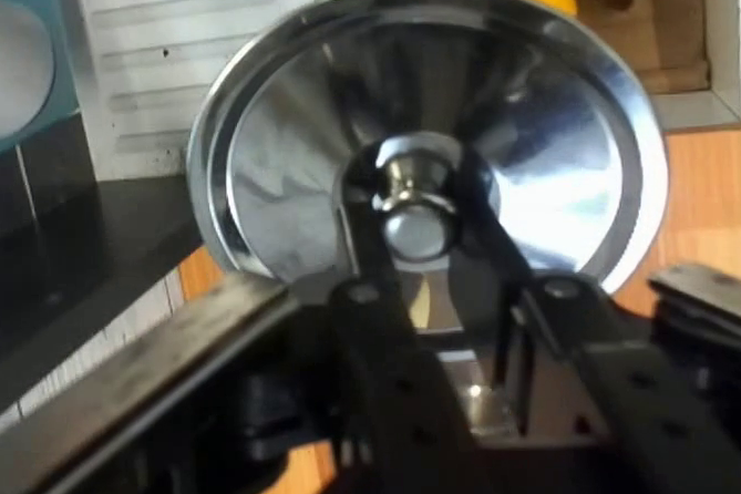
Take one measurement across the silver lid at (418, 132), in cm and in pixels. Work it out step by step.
Real span ≈ 9.5 cm
Opposite edges: (192, 125), (662, 140)
Span in the image = √((662 − 192)² + (140 − 125)²) = 470 px
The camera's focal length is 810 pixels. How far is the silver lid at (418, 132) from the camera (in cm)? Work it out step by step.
Depth = focal length × real span / span in the image = 810 × 9.5 / 470 = 16.4 cm
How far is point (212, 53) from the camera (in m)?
0.342
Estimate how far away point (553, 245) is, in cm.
17.1
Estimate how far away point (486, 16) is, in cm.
15.7
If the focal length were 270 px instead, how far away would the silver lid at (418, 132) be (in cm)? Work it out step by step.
Depth = focal length × real span / span in the image = 270 × 9.5 / 470 = 5.5 cm
